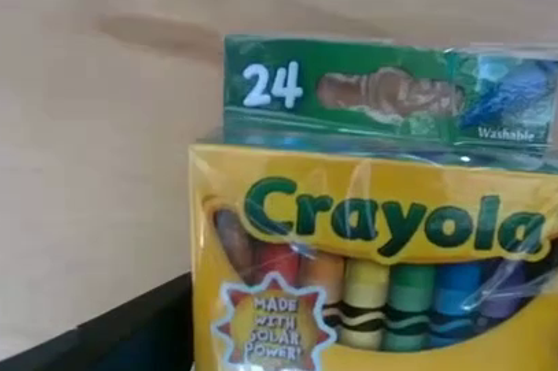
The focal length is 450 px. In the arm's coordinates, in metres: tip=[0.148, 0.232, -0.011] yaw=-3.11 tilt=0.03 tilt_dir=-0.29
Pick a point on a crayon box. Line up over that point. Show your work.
Crayon box: at (399, 297)
Going straight down, the gripper lands at: (369, 290)
Offset right in the image: about 0.003 m
Offset up in the image: about 0.016 m
Image right, in the arm's axes = (cos(yaw), sin(yaw)) = (cos(-3.11), sin(-3.11)) = (-1.000, -0.032)
Image up, in the arm's axes = (-sin(yaw), cos(yaw)) = (0.032, -1.000)
Move = offset right * image right + offset up * image up = 0.003 * (-1.000, -0.032) + 0.016 * (0.032, -1.000) = (-0.002, -0.016) m
New position = tip + move = (0.148, 0.232) + (-0.002, -0.016) = (0.146, 0.216) m
Distance to move = sqrt((-0.002)^2 + (-0.016)^2) = 0.016 m
Lined up already (within 0.02 m)? 0.016 < 0.02, so yes
